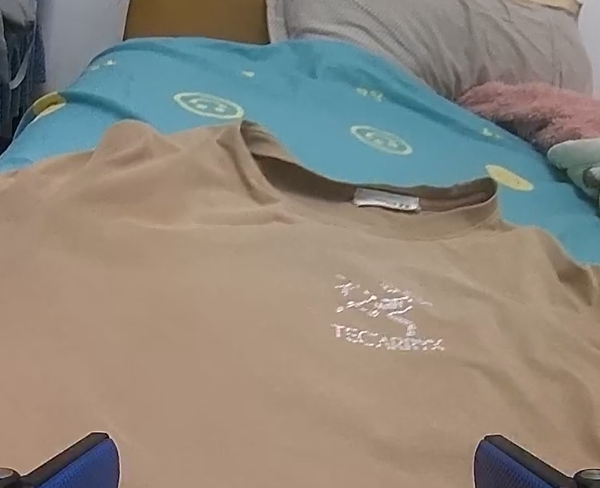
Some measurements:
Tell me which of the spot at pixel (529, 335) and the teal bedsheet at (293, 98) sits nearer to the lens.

The spot at pixel (529, 335).

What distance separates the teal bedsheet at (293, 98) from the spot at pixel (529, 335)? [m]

Around 0.482 meters.

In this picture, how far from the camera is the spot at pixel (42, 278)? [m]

Around 0.271 meters.

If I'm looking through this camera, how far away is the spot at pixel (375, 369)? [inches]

Around 11.1 inches.

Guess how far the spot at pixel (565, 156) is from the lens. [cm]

Around 76.4 centimeters.

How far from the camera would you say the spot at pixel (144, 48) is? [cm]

Around 78.7 centimeters.

